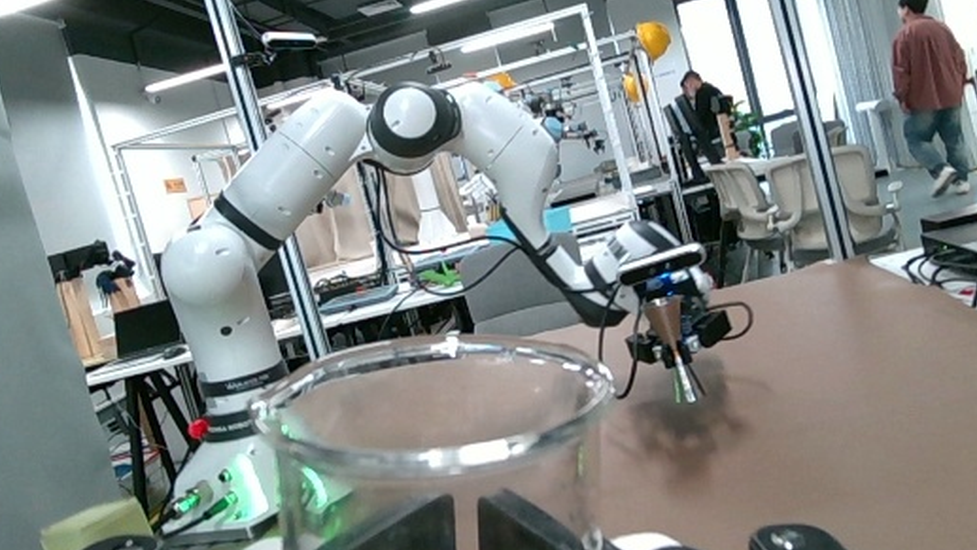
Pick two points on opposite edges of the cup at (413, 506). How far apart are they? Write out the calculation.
Actual size ≈ 4.2 cm
Edge pixels: (282, 506), (594, 506)
Size in pixels = 594 − 282 = 312 px
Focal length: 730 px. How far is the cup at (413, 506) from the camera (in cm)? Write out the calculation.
Distance from the camera = focal length × actual size ÷ size in pixels = 730 × 4.2 ÷ 312 = 9.8 cm
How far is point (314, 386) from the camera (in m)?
0.11
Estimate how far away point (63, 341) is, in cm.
173.0
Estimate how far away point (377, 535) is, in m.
0.09
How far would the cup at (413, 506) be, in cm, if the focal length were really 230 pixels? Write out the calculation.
Distance from the camera = focal length × actual size ÷ size in pixels = 230 × 4.2 ÷ 312 = 3.1 cm
